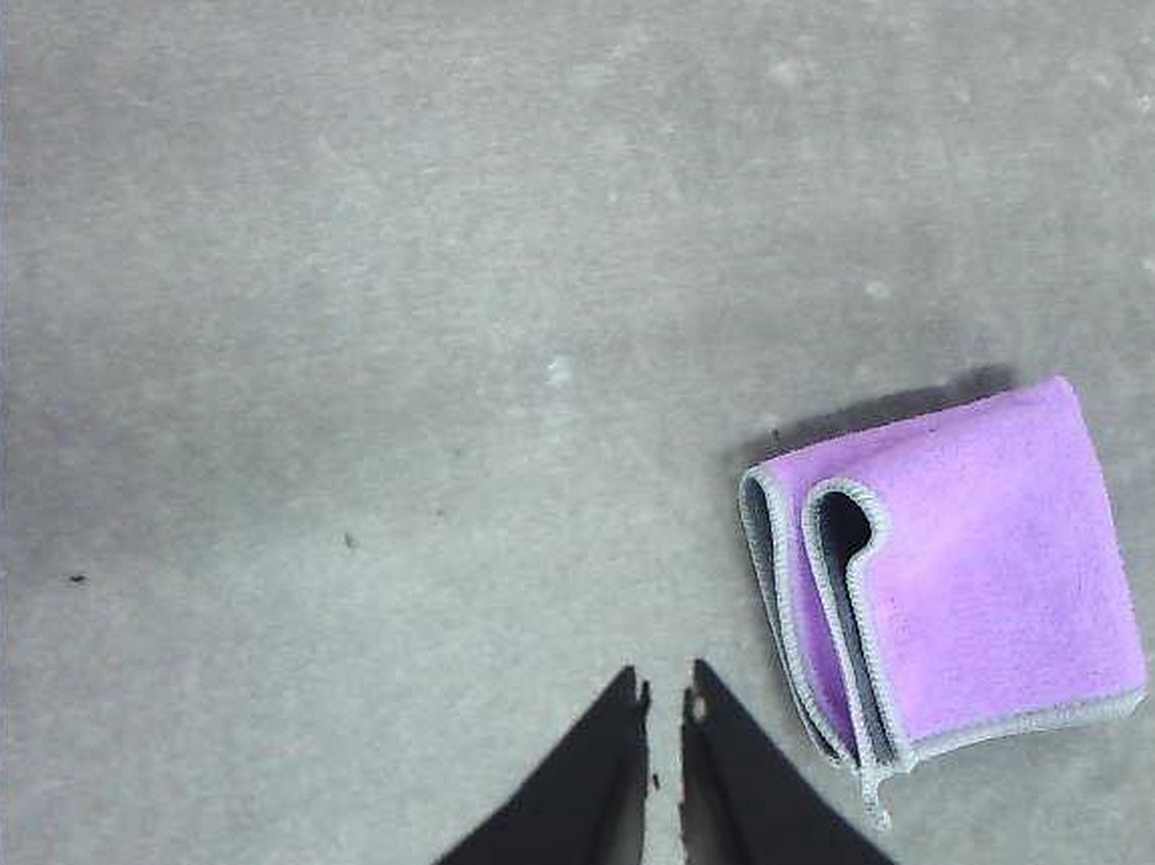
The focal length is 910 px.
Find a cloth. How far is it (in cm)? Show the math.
Position in the image: (943, 579)
Endpoints: (780, 647), (1116, 544)
Apparent span = √((1116 - 780)² + (647 - 544)²) = 351 px
True span ≈ 12.7 cm
Depth = focal length × true span / apparent span = 910 × 12.7 / 351 = 32.9 cm
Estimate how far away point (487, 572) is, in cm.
29.6
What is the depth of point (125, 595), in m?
0.267
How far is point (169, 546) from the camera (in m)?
0.271
